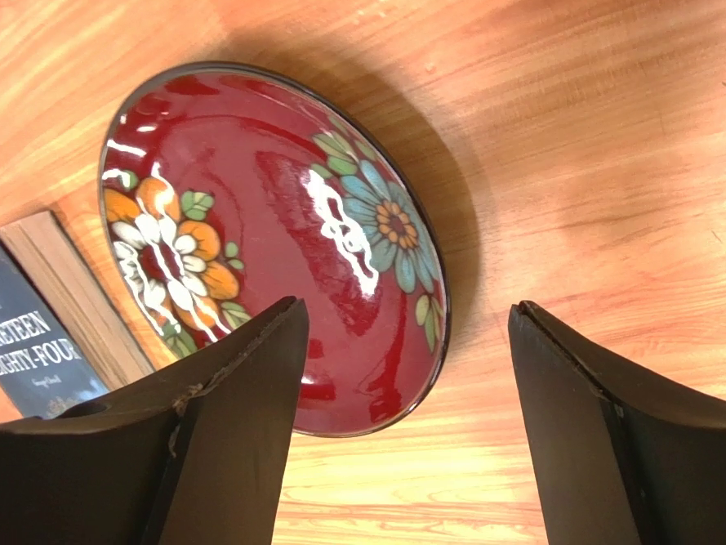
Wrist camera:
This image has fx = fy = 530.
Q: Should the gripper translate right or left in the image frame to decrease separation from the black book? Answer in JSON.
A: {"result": "left"}
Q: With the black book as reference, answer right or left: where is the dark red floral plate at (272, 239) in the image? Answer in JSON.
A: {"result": "right"}
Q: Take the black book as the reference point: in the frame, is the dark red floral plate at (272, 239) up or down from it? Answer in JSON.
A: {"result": "up"}
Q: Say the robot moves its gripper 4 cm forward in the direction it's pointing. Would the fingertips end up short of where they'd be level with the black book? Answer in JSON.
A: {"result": true}
